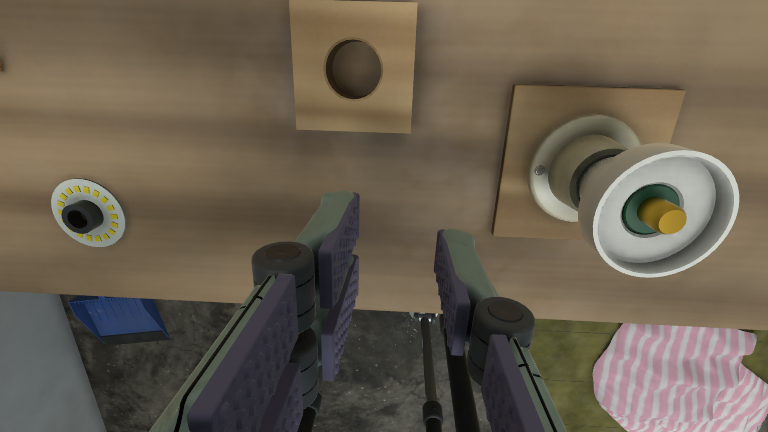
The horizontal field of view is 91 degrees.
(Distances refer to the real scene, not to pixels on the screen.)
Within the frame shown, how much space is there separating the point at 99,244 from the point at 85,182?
0.144 feet

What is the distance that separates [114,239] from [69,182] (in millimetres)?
44

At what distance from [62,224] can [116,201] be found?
0.045m

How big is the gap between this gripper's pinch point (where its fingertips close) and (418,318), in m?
1.064

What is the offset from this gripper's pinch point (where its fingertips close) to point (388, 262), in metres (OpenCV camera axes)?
(-0.001, 0.012, 0.122)

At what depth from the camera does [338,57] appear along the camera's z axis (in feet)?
0.668

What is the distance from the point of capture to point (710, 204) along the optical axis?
155 millimetres

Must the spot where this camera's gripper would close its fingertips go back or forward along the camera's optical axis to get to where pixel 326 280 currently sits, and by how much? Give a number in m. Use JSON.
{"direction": "back", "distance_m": 0.032}

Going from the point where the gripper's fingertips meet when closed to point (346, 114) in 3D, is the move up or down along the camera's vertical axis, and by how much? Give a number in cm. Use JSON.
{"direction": "up", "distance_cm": 7.1}

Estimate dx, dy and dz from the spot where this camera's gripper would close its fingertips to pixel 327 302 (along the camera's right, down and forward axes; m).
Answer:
(-0.019, 0.004, -0.029)

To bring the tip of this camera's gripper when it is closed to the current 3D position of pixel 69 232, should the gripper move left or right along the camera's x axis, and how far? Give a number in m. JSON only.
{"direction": "left", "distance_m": 0.215}

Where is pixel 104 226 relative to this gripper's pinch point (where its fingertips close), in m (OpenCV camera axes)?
(-0.190, -0.012, 0.120)

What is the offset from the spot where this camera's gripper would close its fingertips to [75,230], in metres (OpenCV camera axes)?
(-0.202, -0.010, 0.112)

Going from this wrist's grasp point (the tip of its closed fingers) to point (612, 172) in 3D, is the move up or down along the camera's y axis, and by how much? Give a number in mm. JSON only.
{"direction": "up", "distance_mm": 36}

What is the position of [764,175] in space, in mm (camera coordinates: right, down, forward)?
(222, -24, 220)

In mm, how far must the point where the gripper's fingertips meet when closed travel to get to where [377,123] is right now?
94

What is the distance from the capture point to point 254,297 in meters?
0.077

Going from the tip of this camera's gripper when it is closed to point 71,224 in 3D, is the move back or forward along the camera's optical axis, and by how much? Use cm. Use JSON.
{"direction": "forward", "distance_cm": 11.0}

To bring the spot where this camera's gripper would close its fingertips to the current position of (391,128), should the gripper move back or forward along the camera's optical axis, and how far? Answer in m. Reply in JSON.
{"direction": "forward", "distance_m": 0.065}

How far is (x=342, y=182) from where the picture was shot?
23.4 cm
